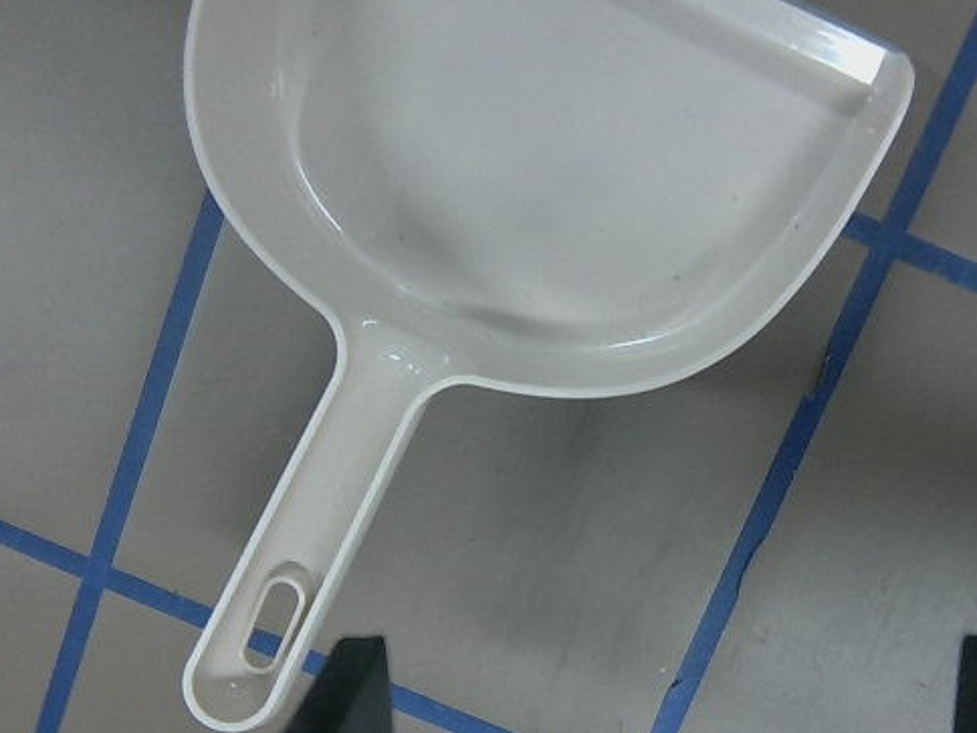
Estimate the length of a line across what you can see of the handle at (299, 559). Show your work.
True size ≈ 13.3 cm
Edges: (226, 729), (399, 331)
Size in pixels = √((399 − 226)² + (729 − 331)²) = 434 px
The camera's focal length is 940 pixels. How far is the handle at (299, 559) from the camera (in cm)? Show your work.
Distance = focal length × true size / size in pixels = 940 × 13.3 / 434 = 28.8 cm
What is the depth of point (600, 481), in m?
0.367
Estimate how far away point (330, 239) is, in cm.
35.2
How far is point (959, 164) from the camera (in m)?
0.345
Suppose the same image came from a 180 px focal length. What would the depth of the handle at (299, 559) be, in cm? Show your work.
Distance = focal length × true size / size in pixels = 180 × 13.3 / 434 = 5.5 cm
